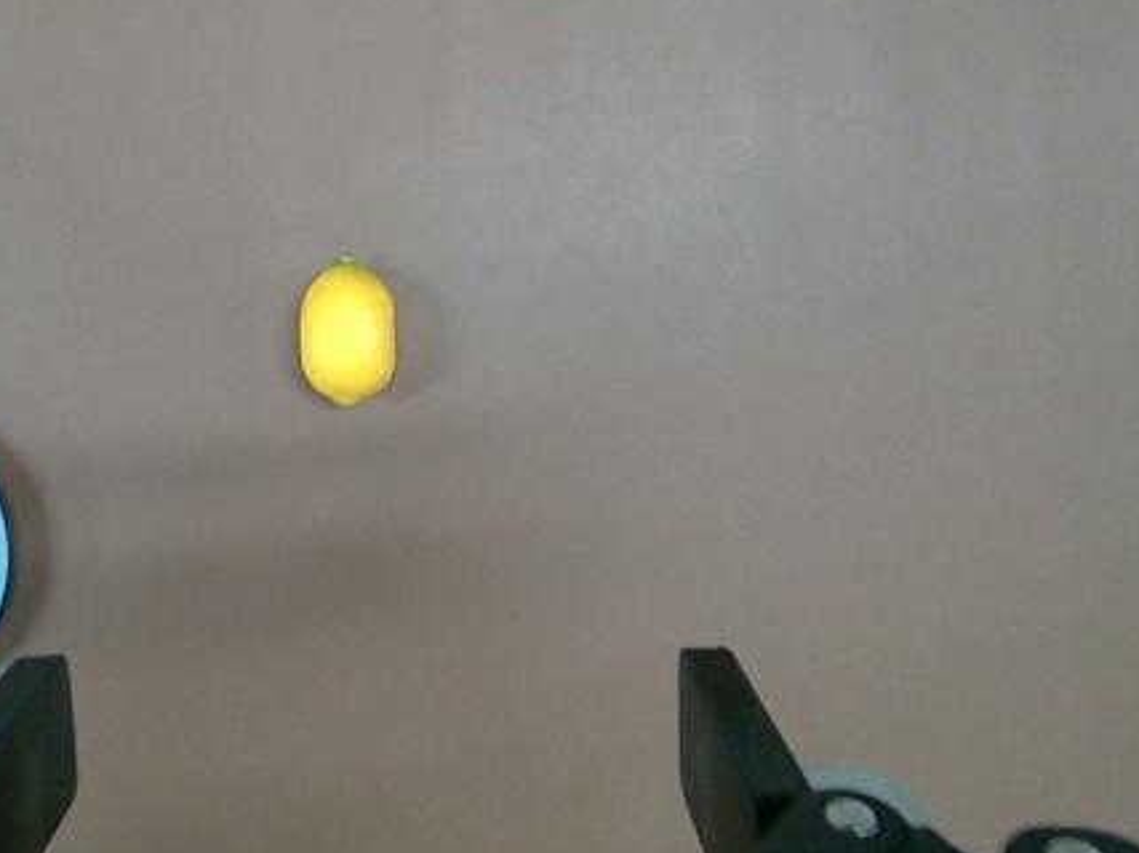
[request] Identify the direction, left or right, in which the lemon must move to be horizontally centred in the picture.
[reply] Right
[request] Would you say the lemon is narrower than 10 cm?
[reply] Yes
